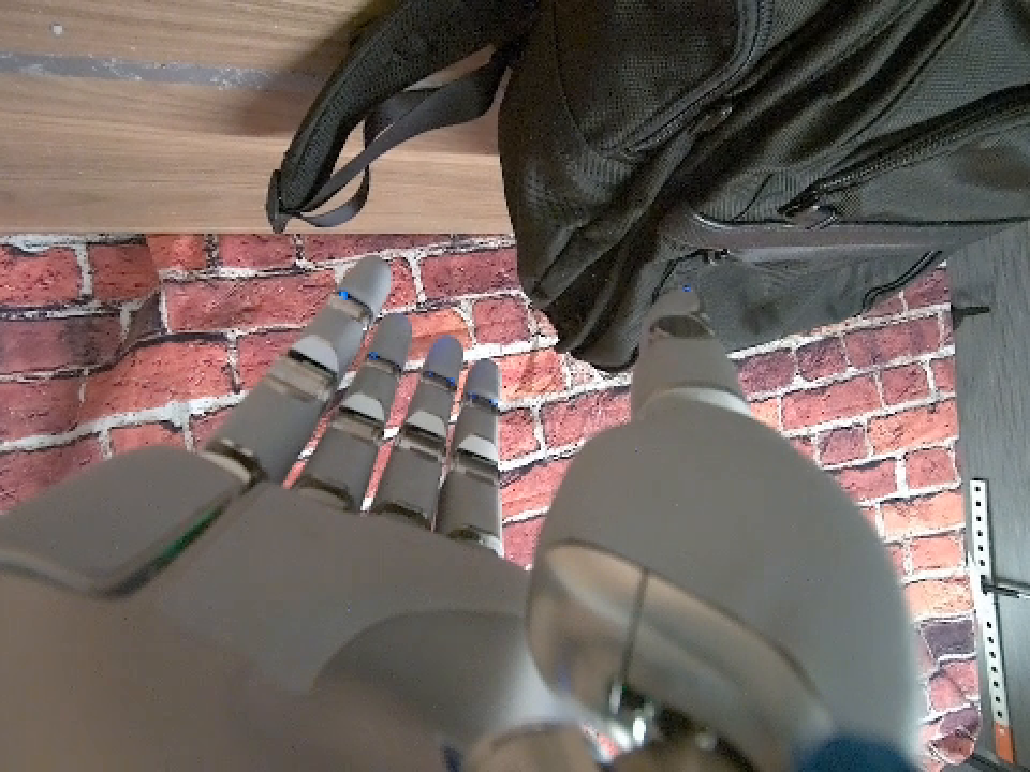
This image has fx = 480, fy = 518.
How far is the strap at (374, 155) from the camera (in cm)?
31.3
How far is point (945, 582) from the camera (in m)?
0.812
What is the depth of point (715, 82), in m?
0.170
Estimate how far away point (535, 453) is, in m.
0.648
